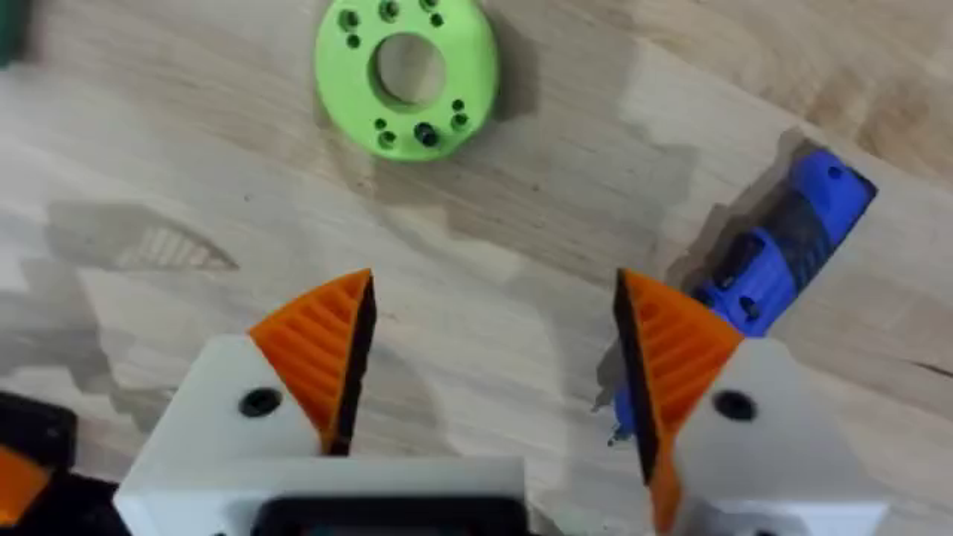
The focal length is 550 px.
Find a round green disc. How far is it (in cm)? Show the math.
Location: (411, 133)
Endpoints: (317, 80), (498, 80)
Size in pixels = 498 - 317 = 181 px
Actual size ≈ 8.7 cm
Distance from the camera = focal length × actual size / size in pixels = 550 × 8.7 / 181 = 26.4 cm
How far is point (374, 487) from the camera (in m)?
0.11
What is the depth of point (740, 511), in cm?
8.4
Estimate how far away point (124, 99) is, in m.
0.28
